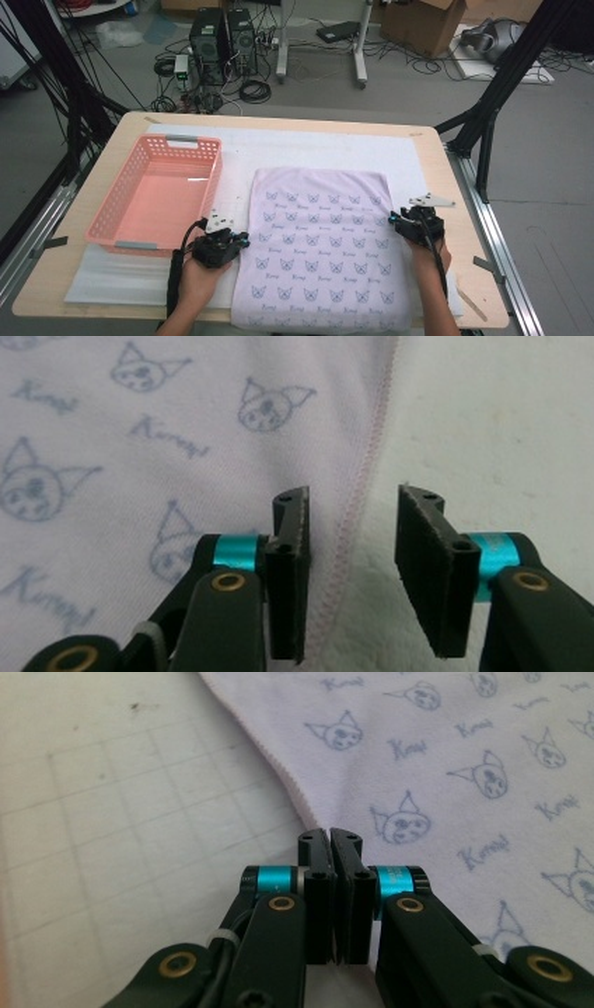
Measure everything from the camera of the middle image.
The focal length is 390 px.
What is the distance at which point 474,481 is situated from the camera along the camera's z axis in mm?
129

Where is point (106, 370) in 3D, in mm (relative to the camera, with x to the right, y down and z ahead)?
(-75, -53, 155)

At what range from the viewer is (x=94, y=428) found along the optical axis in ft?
0.459

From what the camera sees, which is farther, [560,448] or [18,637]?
[560,448]

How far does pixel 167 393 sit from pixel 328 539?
86 mm

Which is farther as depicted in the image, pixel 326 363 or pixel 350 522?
pixel 326 363

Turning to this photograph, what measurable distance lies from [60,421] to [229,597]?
0.114 m

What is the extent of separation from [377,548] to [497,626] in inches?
2.03

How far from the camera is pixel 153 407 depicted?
14.5 centimetres

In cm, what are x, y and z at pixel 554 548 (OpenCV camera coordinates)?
(8.1, 1.4, 11.6)

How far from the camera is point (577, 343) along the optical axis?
0.552 feet

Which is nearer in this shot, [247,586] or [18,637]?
[247,586]

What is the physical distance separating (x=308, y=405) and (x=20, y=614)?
4.37 inches

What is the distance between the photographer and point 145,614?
106mm

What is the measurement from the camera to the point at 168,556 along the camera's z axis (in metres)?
0.115

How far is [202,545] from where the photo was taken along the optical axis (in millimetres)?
84

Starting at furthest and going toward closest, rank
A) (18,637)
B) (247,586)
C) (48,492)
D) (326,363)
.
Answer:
(326,363) > (48,492) > (18,637) > (247,586)

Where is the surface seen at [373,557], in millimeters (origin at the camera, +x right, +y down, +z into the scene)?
(23, 16, 115)

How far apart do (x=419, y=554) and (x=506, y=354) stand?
0.422 ft

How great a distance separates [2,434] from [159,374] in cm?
5.8

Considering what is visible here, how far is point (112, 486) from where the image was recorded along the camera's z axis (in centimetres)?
12.7

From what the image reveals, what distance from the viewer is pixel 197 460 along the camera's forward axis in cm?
13.3

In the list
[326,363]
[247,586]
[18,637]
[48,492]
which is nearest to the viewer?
[247,586]
